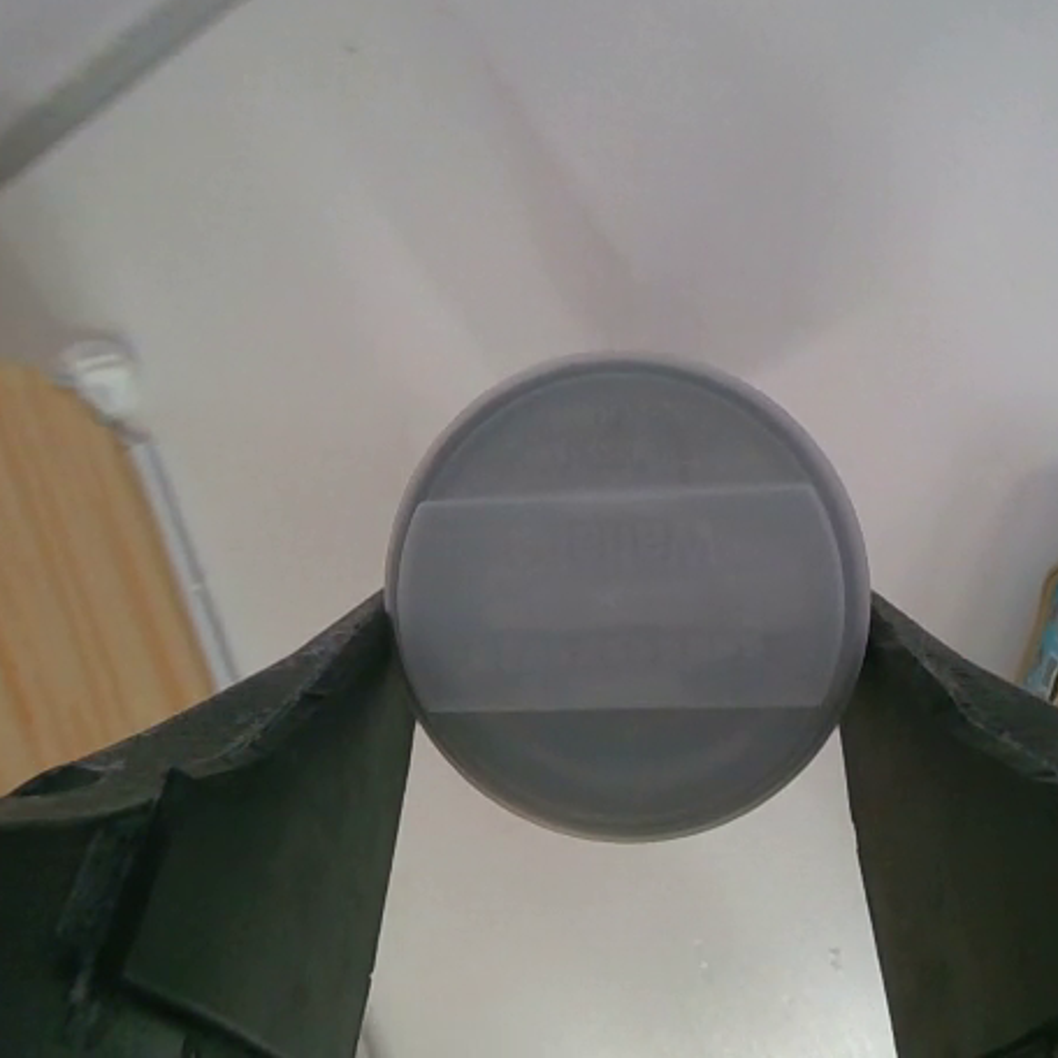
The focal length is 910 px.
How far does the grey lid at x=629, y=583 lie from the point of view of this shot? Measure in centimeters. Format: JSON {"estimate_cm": 11.9}
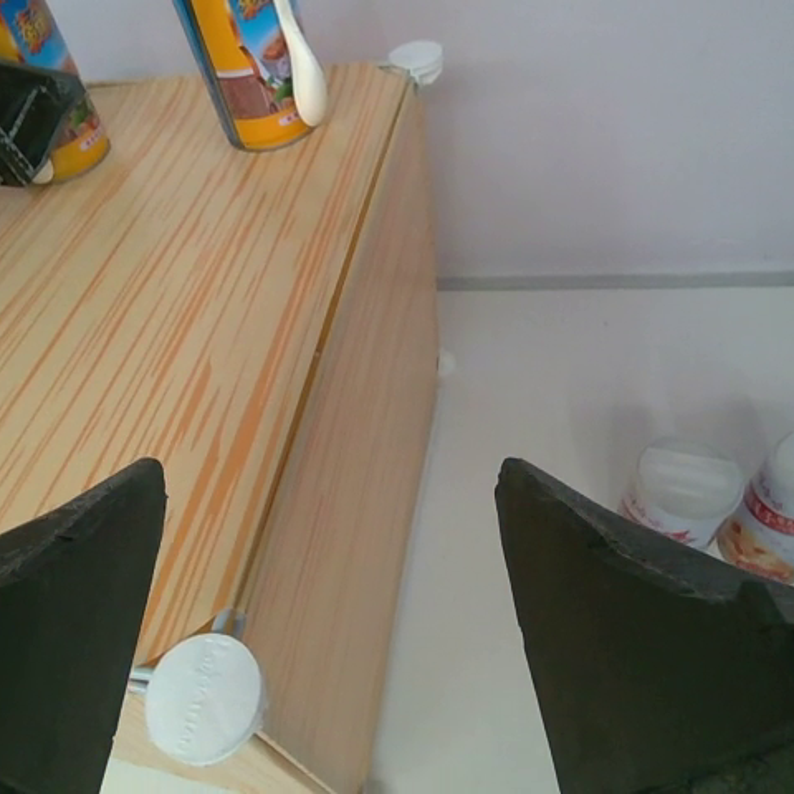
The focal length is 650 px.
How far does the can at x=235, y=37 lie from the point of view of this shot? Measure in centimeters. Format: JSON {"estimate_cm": 34.2}
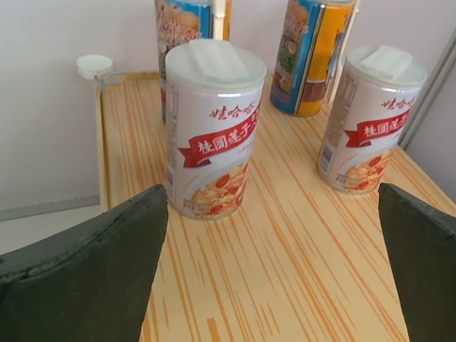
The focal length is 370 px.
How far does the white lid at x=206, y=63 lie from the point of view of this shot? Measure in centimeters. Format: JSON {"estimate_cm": 23.3}
